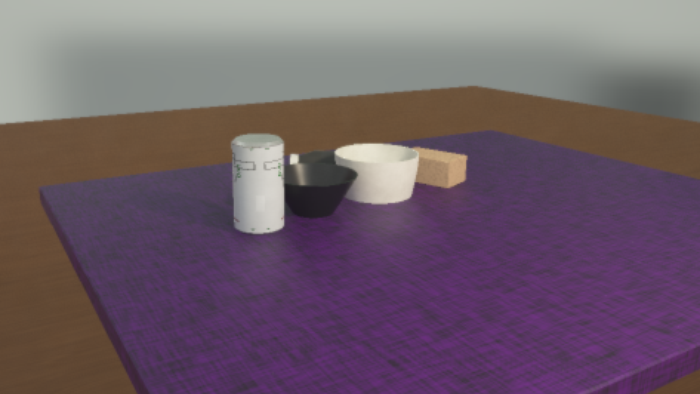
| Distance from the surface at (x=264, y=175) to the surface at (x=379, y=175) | 211 mm |
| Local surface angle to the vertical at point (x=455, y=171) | 0° |
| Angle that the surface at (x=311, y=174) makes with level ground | 60° |
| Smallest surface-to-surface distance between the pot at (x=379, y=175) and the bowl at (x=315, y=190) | 9 mm |
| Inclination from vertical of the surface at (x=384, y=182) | 8° |
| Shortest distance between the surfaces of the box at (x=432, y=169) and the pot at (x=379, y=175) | 30 mm |
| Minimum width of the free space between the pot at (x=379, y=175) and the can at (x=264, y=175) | 140 mm |
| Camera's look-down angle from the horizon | 17° |
